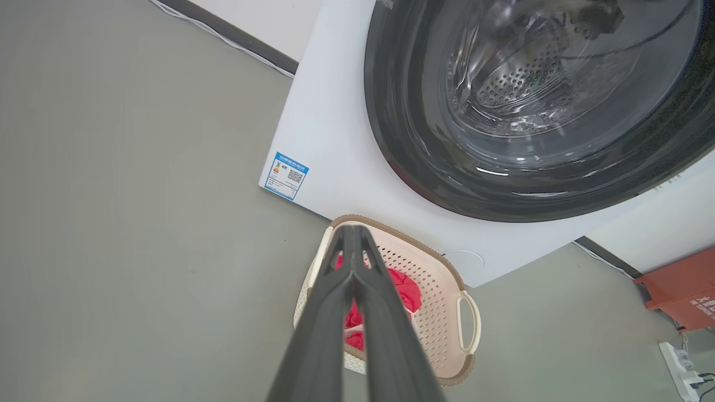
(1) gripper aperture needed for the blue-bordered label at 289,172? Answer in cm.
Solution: Roughly 6.7 cm.
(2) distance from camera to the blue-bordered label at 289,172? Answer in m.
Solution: Roughly 0.554 m.
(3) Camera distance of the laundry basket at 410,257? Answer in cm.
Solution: Roughly 54.6 cm.
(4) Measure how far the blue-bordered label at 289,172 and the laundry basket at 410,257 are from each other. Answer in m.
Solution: Roughly 0.298 m.
